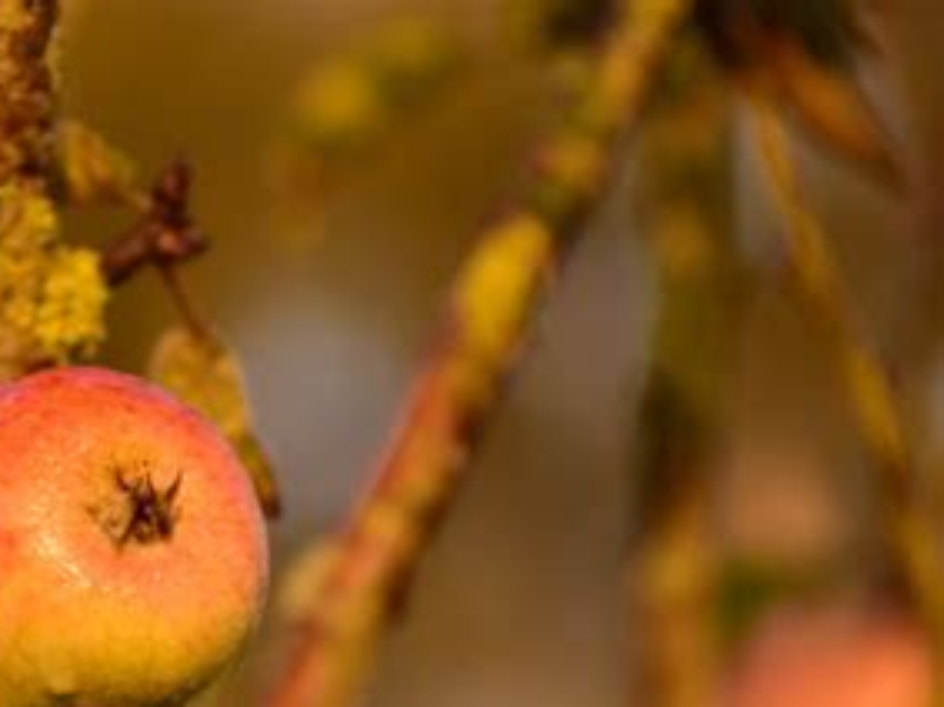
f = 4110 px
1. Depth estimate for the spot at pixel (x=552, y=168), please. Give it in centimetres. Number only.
72.1
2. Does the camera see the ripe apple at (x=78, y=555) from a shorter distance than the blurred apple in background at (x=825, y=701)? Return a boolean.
true
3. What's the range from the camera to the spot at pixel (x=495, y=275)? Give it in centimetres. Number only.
70.6
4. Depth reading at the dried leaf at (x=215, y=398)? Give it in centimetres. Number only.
61.7
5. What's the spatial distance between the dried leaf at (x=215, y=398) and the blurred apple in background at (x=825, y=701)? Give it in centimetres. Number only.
34.7
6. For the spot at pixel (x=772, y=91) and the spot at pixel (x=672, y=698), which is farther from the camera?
spot at pixel (x=672, y=698)
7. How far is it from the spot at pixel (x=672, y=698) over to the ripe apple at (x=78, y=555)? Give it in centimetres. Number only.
35.3
